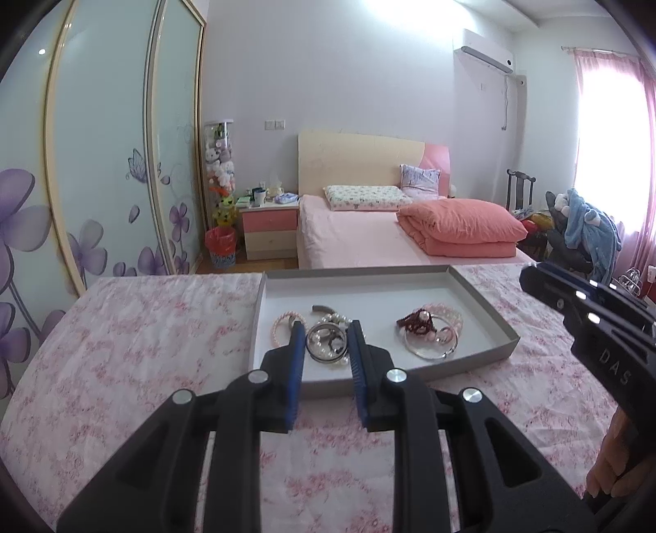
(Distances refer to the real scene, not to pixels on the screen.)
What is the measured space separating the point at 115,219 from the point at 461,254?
1.743m

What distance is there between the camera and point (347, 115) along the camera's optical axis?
1925 mm

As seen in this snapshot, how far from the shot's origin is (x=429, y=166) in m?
2.142

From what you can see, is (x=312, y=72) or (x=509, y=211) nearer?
(x=312, y=72)

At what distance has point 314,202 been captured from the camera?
1.969 meters

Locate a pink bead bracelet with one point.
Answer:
(283,326)

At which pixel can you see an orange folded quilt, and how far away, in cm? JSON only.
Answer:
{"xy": [459, 230], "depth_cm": 113.8}

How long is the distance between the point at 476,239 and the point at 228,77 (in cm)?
224.7

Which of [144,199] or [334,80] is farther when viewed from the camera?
[334,80]

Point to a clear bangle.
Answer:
(431, 332)

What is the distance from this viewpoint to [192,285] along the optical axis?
0.399 m

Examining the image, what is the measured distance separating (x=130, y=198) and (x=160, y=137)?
0.489 metres

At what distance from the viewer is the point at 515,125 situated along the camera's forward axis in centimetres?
208.6

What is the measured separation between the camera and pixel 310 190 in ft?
6.939

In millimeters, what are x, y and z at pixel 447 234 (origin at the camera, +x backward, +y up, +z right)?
(-1140, 162, 595)

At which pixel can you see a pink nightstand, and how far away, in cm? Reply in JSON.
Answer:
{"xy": [269, 228], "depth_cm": 193.6}

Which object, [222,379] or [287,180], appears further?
[287,180]

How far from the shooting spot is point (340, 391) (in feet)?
0.732

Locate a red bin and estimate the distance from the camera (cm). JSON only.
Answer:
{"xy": [222, 246], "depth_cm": 181.6}

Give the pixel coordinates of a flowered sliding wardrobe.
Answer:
(103,172)

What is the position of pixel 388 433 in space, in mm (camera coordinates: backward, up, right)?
(-191, -154, 57)

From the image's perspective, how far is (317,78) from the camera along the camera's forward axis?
1.723m

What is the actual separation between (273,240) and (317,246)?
2.613ft
